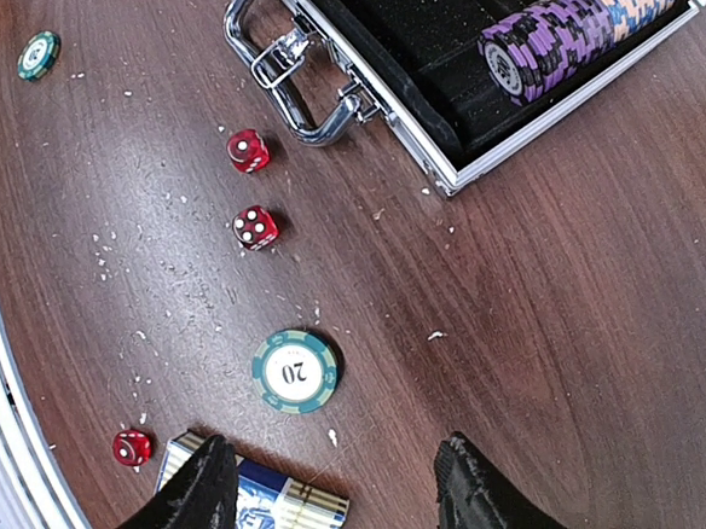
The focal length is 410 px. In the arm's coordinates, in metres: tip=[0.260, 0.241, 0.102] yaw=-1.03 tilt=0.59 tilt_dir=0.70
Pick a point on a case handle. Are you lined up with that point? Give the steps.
Case handle: at (288, 70)
Going straight down, the gripper lands at: (356, 387)
Gap right in the picture ≈ -0.028 m
Gap up in the picture ≈ 0.148 m
Picture right, in the arm's axes = (cos(yaw), sin(yaw)) = (cos(-1.03), sin(-1.03)) = (0.515, -0.857)
Picture up, in the arm's axes = (-sin(yaw), cos(yaw)) = (0.857, 0.515)
Move = gap right × picture right + gap up × picture up = -0.028 × (0.515, -0.857) + 0.148 × (0.857, 0.515) = (0.112, 0.100) m
Target = tip + move = (0.260, 0.241) + (0.112, 0.100) = (0.372, 0.341) m
Length of the move = √(0.112² + 0.100²) = 0.150 m
Lined up (within 0.02 m)? 0.150 ≥ 0.02, so no
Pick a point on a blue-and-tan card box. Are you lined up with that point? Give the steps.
Blue-and-tan card box: at (256, 496)
Going straight down, the gripper lands at: (356, 387)
Gap right in the picture ≈ -0.045 m
Gap up in the picture ≈ -0.051 m
Picture right, in the arm's axes = (cos(yaw), sin(yaw)) = (cos(-1.03), sin(-1.03)) = (0.515, -0.857)
Picture up, in the arm's axes = (-sin(yaw), cos(yaw)) = (0.857, 0.515)
Move = gap right × picture right + gap up × picture up = -0.045 × (0.515, -0.857) + (-0.051) × (0.857, 0.515) = (-0.067, 0.012) m
Target = tip + move = (0.260, 0.241) + (-0.067, 0.012) = (0.193, 0.253) m
Length of the move = √((-0.067)² + 0.012²) = 0.068 m
Lined up (within 0.02 m)? 0.068 ≥ 0.02, so no
